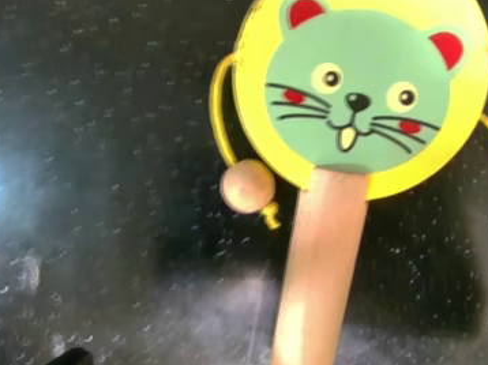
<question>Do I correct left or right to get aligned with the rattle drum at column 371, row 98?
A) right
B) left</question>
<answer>A) right</answer>
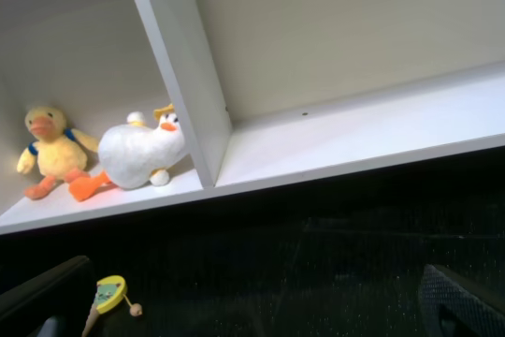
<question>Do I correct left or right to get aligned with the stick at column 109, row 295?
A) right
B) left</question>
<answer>B) left</answer>
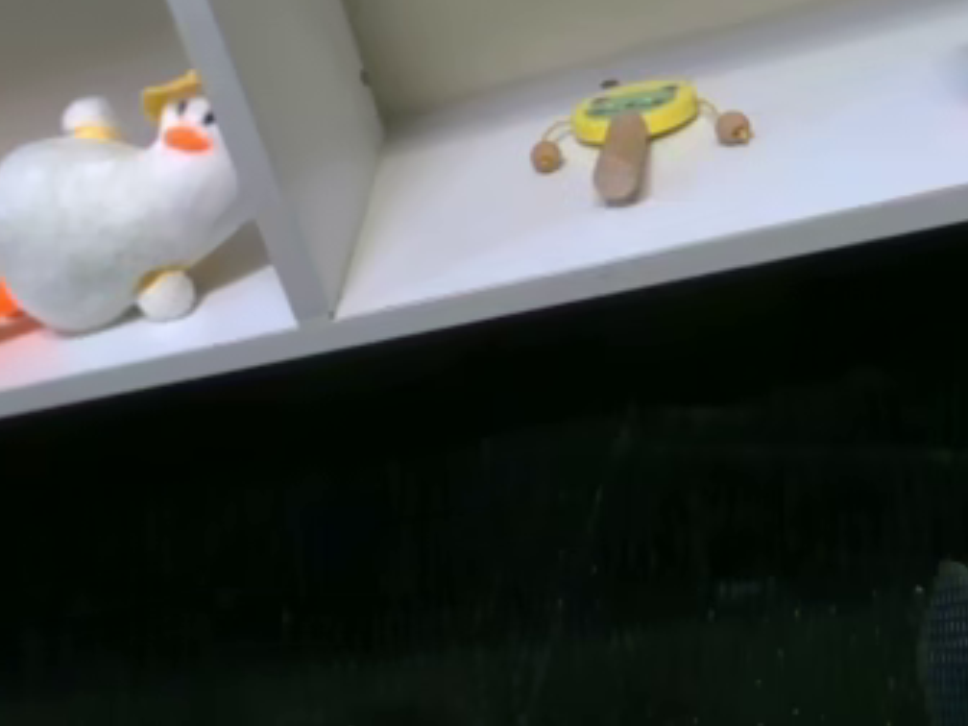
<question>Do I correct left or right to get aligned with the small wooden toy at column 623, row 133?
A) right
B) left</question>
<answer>A) right</answer>
